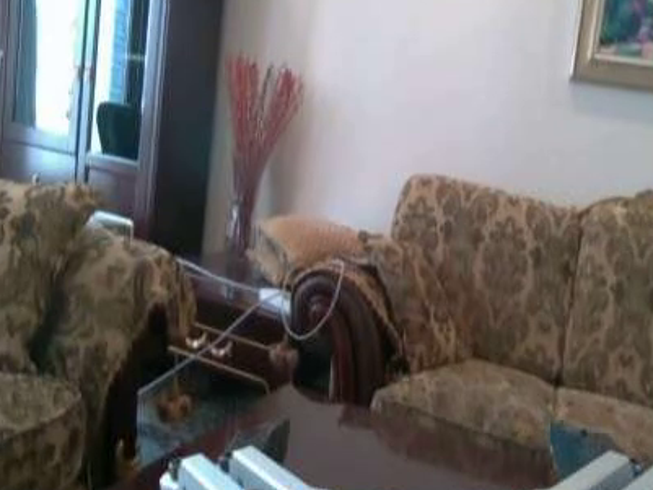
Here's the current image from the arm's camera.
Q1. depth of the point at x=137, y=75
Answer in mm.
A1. The depth is 2710 mm.

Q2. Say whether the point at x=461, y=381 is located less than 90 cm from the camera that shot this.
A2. No

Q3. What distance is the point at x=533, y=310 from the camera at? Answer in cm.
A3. About 195.9 cm from the camera.

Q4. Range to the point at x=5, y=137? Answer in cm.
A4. I'd estimate 299.0 cm.

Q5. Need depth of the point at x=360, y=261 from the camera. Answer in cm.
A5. Somewhere near 183.5 cm.

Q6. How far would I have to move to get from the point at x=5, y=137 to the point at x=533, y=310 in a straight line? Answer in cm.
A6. Close to 274.8 cm.

